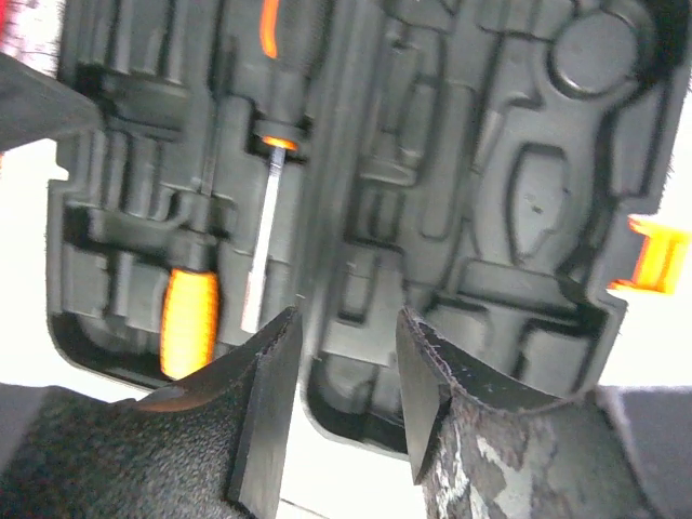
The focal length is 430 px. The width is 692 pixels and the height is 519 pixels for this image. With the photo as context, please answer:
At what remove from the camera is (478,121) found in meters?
0.207

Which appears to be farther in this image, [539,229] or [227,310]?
[227,310]

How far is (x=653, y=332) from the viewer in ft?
0.741

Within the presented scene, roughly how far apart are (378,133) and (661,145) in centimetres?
12.5

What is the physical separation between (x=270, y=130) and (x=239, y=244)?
0.062m

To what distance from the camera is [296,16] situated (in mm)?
194

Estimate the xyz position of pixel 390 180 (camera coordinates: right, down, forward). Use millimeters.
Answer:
(21, -43, 215)

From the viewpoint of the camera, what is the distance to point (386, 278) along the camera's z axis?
8.51 inches

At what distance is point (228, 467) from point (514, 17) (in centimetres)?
22.9

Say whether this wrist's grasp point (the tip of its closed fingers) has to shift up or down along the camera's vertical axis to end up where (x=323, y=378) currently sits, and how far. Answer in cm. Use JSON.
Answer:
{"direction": "down", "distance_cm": 4.5}

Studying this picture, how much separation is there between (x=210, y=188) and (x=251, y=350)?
14.4 centimetres

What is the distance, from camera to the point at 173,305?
229 mm

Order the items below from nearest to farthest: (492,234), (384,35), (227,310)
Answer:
(384,35) < (492,234) < (227,310)

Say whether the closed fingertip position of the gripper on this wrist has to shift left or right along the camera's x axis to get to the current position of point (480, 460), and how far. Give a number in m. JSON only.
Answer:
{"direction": "right", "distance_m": 0.018}

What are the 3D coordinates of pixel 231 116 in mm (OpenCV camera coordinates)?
(-60, -75, 215)

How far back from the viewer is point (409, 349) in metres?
0.116

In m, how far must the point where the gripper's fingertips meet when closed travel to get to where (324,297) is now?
0.069

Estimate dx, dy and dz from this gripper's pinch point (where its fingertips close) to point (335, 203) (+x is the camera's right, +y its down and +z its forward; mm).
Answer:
(-6, -49, 61)

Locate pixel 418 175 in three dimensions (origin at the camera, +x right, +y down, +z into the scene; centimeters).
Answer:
(3.5, -4.5, 21.6)

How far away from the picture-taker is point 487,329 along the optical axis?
21.4 centimetres

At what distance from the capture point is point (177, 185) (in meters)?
0.224

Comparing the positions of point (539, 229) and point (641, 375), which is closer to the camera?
point (539, 229)

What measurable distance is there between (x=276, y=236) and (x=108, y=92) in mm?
126

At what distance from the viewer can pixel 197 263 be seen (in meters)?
0.230

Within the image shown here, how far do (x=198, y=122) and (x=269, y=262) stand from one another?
0.081m

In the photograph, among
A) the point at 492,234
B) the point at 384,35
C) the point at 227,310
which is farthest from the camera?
the point at 227,310
